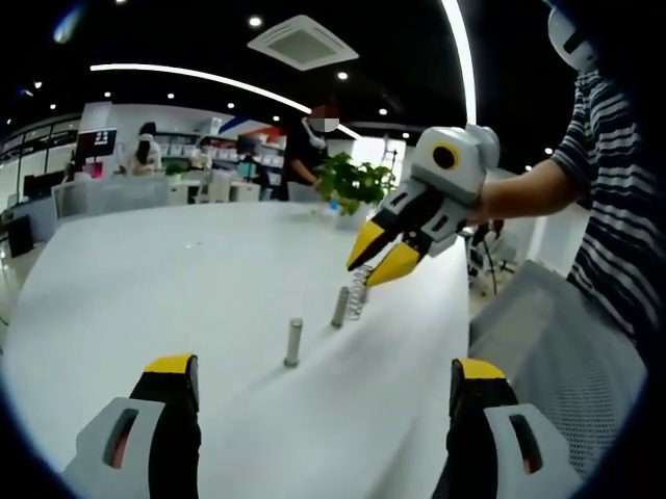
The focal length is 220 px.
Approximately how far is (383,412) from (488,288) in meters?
3.590

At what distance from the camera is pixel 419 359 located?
24.6 centimetres

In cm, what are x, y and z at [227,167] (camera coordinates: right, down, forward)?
(-237.3, -211.0, 447.0)

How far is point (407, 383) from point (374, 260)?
410mm

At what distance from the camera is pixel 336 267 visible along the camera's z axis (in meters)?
0.498

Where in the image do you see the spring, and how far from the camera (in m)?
(359,289), 0.185 m

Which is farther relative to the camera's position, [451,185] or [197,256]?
[197,256]

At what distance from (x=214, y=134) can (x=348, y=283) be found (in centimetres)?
536.6

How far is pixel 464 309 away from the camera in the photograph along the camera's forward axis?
1.298 feet

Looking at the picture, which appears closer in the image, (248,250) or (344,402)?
(344,402)

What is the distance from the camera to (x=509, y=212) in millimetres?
225

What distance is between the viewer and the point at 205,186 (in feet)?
7.958

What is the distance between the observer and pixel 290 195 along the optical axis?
1.586 metres

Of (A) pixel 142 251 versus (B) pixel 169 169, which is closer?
(A) pixel 142 251

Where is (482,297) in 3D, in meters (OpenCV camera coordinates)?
(2.046, 0.531, 2.397)

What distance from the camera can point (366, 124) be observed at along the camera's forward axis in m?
4.520

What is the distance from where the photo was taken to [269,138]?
486.6cm

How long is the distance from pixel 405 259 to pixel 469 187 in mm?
98
